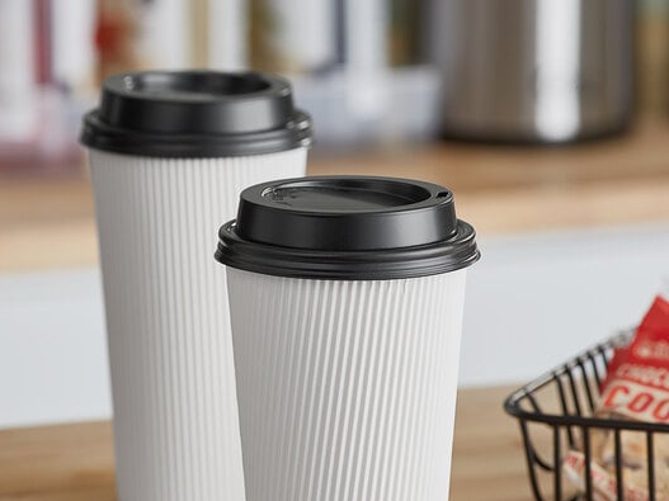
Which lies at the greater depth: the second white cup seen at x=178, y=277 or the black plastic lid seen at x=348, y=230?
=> the second white cup
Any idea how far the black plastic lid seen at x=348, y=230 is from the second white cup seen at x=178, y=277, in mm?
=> approx. 229 millimetres
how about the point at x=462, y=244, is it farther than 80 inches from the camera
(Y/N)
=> N
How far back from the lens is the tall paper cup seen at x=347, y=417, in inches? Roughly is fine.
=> approx. 34 inches
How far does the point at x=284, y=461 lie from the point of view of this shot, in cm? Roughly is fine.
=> approx. 87 centimetres
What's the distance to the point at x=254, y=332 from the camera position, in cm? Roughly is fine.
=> approx. 87 centimetres
